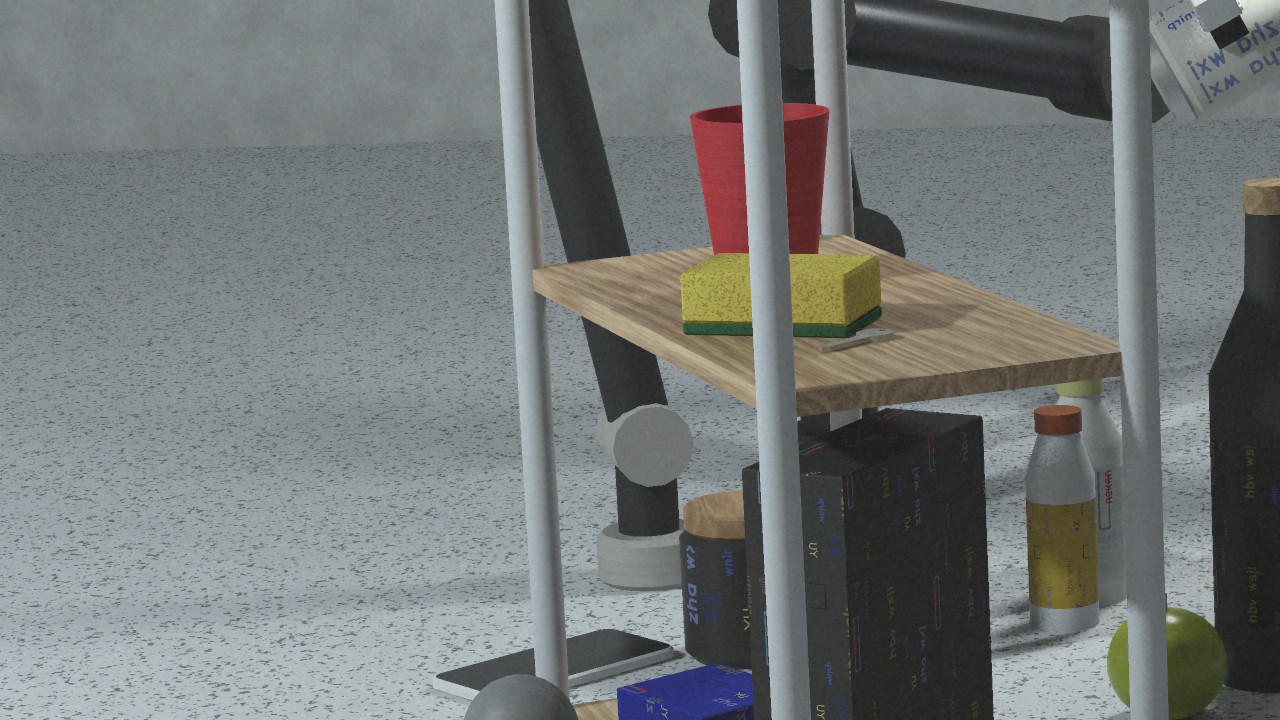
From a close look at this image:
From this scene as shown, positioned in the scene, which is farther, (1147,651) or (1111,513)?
(1111,513)

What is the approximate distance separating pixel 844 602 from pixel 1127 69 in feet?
1.035

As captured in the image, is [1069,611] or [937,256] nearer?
[1069,611]

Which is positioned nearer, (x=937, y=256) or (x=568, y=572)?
(x=568, y=572)

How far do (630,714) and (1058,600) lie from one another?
34.7 centimetres

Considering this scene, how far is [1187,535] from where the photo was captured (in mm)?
2722

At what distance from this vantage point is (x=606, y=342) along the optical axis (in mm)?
2629

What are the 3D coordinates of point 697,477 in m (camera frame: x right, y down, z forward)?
(0.043, 0.088, 2.971)

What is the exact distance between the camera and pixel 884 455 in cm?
207.0

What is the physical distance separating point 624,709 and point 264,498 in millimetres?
748

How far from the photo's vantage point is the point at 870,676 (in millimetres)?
2064

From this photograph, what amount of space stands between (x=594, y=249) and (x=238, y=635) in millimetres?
346

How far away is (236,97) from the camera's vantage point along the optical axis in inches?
188.90

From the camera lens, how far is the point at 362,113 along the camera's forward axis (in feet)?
15.668

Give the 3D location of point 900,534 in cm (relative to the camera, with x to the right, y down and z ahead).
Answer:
(13.7, 9.2, 208.2)

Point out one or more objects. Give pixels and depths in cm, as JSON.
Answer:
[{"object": "phone", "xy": [583, 662], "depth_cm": 246.1}, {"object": "sponge", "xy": [817, 295], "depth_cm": 204.6}]

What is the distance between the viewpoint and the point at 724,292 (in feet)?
6.771

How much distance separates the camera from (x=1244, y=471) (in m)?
2.325
